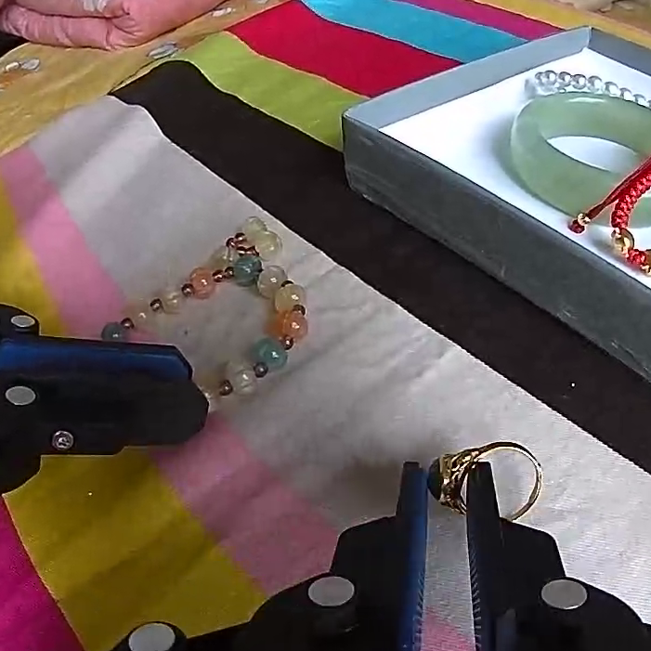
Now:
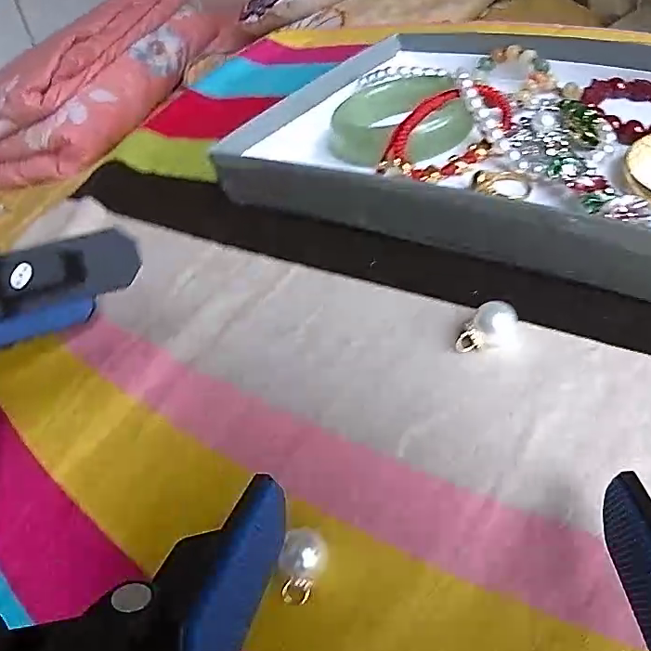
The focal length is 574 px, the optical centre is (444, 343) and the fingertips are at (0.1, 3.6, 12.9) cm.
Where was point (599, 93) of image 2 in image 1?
out of view
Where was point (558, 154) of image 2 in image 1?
out of view
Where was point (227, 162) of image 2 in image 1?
[364, 135]
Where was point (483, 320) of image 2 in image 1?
out of view
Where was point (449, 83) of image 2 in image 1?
out of view
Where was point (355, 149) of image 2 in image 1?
[547, 182]
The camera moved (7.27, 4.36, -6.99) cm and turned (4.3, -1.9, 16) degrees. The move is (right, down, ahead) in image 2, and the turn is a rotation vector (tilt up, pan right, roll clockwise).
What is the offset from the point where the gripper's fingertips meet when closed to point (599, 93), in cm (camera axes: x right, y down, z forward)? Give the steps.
Match in image 1: out of view, so can't triangulate
Estimated depth ≈ 27.5 cm
Right of the camera ≈ 8.2 cm
Down from the camera ≈ -13.2 cm
From the fingertips = (right, down, depth) − fingertips = (8.2, -13.2, 27.5) − (0.1, 3.6, 12.9) = (8.1, -16.8, 14.6) cm
Between the fingers? no
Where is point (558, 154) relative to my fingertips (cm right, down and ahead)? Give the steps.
Match in image 1: out of view, so can't triangulate
Estimated depth ≈ 23.4 cm
Right of the camera ≈ 4.9 cm
Down from the camera ≈ -8.1 cm
From the fingertips = (right, down, depth) − fingertips = (4.9, -8.1, 23.4) − (0.1, 3.6, 12.9) = (4.8, -11.7, 10.5) cm
Between the fingers? no
